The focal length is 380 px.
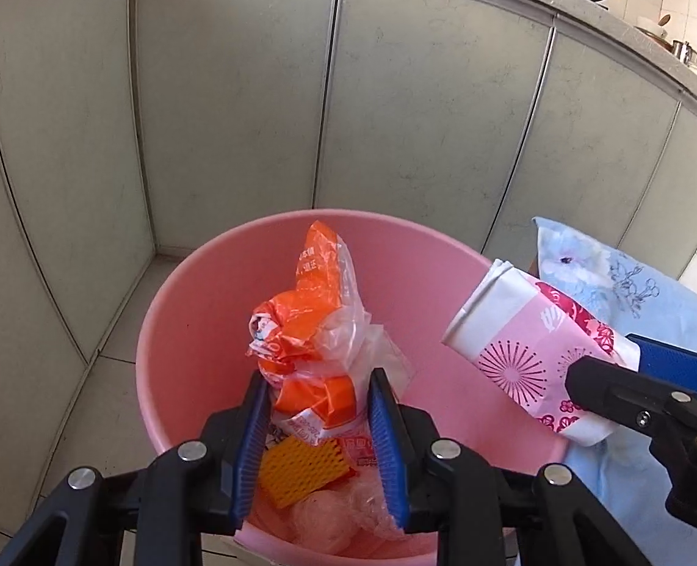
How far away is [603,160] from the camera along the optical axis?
2.175 feet

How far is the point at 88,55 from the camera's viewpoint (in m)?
0.404

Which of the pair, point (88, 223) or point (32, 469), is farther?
point (88, 223)

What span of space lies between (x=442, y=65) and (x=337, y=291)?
2.044 ft

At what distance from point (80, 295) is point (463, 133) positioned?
76.0 cm

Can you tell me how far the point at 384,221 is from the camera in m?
0.261

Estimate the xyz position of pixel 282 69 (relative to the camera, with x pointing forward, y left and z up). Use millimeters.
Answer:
(582, 111, 377)

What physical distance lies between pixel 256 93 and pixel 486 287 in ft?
2.045

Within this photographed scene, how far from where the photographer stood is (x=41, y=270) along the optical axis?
0.416 metres

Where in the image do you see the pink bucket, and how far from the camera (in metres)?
(201, 336), 0.210 metres

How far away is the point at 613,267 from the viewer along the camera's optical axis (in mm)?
276

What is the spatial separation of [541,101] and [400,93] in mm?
281

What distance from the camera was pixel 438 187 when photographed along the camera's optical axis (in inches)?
29.01

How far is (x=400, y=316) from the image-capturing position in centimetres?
29.5

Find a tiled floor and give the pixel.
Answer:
[97,409]

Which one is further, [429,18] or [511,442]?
[429,18]

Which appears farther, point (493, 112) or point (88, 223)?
point (493, 112)

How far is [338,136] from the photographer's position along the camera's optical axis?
26.41 inches

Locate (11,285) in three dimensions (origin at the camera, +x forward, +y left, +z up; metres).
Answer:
(0.347, 0.441, -0.002)
